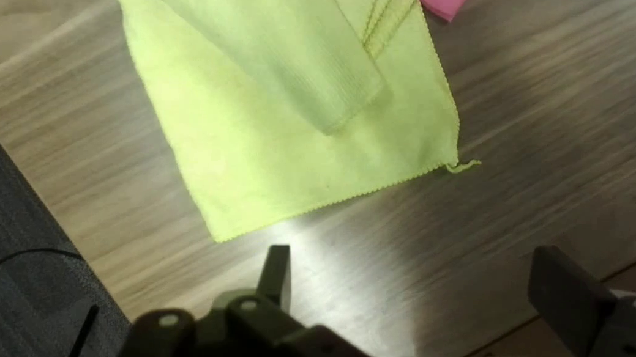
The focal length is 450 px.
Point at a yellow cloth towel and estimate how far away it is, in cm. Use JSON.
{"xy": [269, 170], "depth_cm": 25.9}
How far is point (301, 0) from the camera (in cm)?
21.0
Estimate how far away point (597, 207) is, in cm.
27.6
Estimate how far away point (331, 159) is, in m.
0.260
